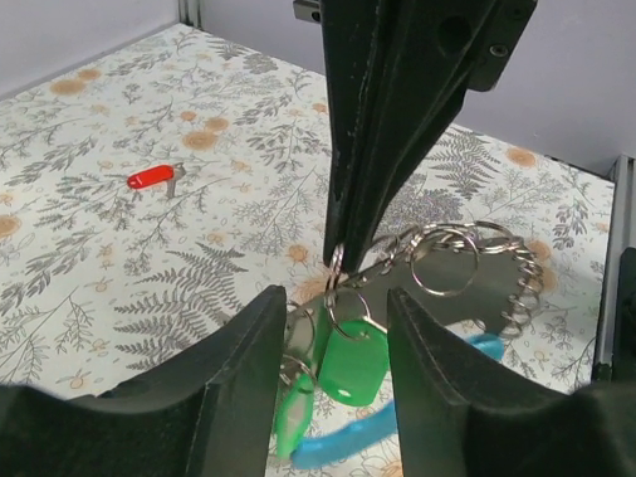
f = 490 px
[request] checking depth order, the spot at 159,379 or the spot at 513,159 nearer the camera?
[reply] spot at 159,379
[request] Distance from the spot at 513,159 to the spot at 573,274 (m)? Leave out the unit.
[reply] 0.200
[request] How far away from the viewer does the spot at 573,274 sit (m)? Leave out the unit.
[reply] 0.488
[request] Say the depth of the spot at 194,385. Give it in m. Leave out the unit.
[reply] 0.078
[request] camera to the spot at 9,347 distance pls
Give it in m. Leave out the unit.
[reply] 0.374
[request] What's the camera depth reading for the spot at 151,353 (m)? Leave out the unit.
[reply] 0.382
